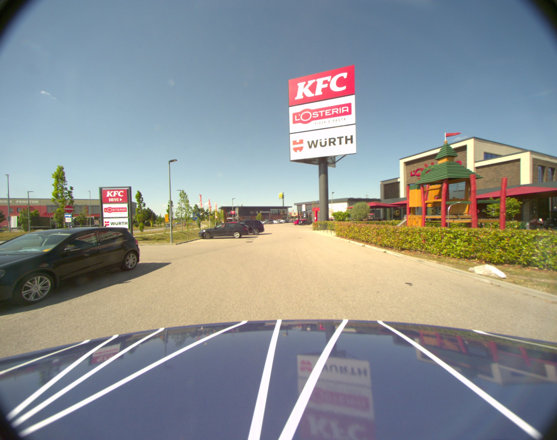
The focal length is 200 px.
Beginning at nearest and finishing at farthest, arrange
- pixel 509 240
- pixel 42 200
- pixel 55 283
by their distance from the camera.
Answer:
pixel 55 283, pixel 509 240, pixel 42 200

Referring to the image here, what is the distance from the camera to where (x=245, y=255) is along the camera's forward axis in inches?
371

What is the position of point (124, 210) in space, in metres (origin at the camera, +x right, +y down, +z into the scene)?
(-12.36, -0.97, 15.58)

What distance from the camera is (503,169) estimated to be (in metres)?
18.7

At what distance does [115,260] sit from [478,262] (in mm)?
11239

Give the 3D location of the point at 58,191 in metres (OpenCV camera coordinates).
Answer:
(-20.17, -2.76, 17.84)

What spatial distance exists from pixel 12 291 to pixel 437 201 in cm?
1592

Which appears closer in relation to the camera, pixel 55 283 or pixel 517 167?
pixel 55 283

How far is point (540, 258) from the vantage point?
4938 mm

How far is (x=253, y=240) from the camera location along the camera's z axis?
17079mm

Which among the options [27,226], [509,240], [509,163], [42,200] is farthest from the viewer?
[42,200]

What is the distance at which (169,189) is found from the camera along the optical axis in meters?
14.0

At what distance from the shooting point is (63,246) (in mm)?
5516

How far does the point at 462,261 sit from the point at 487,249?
0.71m

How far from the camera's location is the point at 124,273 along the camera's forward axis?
629 cm

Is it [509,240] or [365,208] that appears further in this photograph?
[365,208]

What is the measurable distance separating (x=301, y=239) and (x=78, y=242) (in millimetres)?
13055

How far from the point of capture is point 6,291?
3.49 metres

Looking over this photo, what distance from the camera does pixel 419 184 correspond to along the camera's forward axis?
10415 mm

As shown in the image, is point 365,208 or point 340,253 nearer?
point 340,253

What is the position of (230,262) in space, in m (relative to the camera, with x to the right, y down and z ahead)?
(-2.01, 1.64, 8.03)

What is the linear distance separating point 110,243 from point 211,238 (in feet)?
43.9

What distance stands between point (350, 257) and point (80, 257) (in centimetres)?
870
